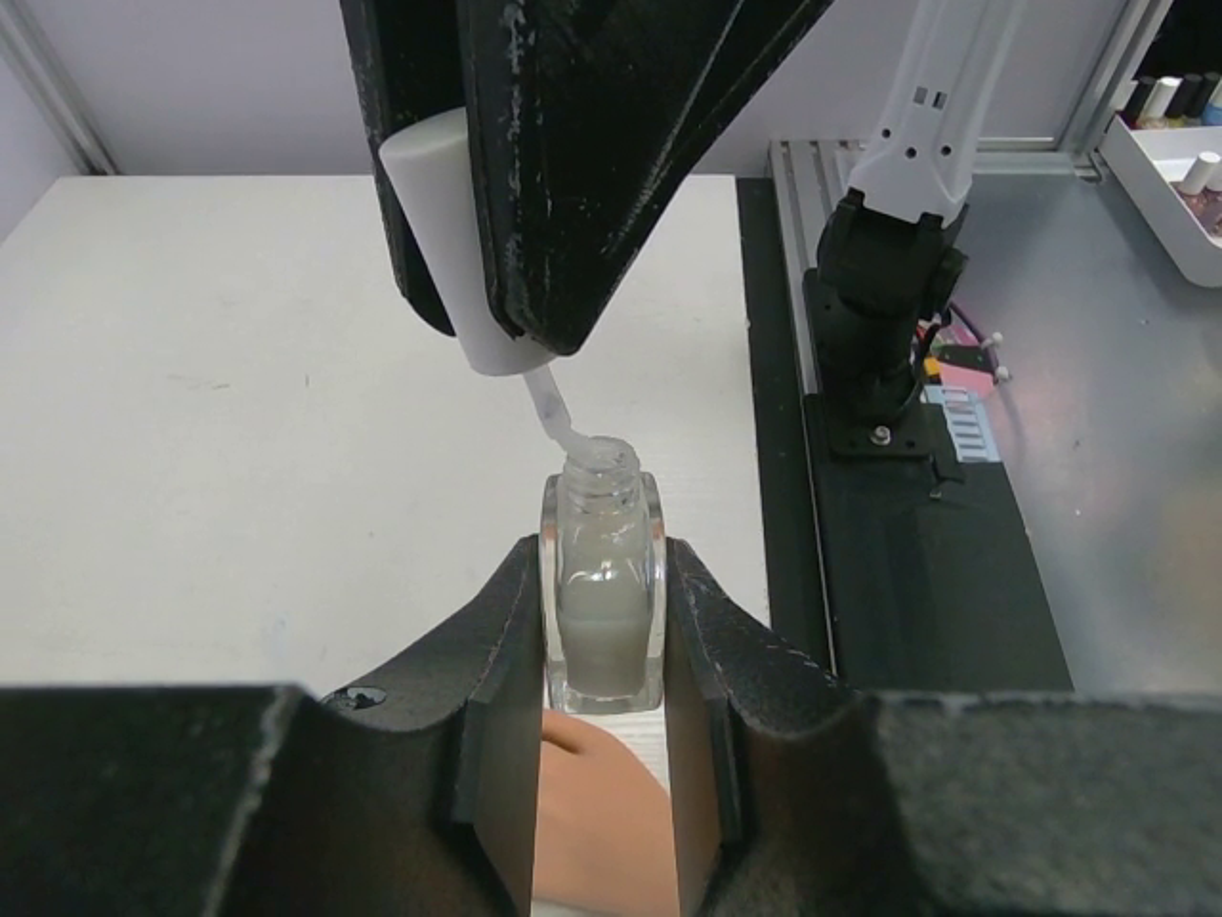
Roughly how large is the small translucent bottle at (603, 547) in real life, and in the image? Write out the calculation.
True span ≈ 4.8 cm
Edge pixels: (603, 438), (603, 713)
Apparent span = 713 - 438 = 275 px
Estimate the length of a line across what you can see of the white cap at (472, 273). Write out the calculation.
True span ≈ 3.2 cm
Edge pixels: (419, 123), (508, 373)
Apparent span = sqrt((508 - 419)^2 + (373 - 123)^2) = 265 px
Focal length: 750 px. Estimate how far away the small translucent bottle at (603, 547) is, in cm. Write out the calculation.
Depth = focal length * true span / apparent span = 750 * 4.8 / 275 = 13.1 cm
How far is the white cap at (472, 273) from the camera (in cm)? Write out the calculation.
Depth = focal length * true span / apparent span = 750 * 3.2 / 265 = 9.1 cm
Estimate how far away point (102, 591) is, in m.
0.477
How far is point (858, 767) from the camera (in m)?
0.043
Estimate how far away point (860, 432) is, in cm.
52.2
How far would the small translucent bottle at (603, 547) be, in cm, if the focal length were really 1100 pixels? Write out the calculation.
Depth = focal length * true span / apparent span = 1100 * 4.8 / 275 = 19.2 cm
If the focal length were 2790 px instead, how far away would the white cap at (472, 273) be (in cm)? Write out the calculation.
Depth = focal length * true span / apparent span = 2790 * 3.2 / 265 = 33.7 cm
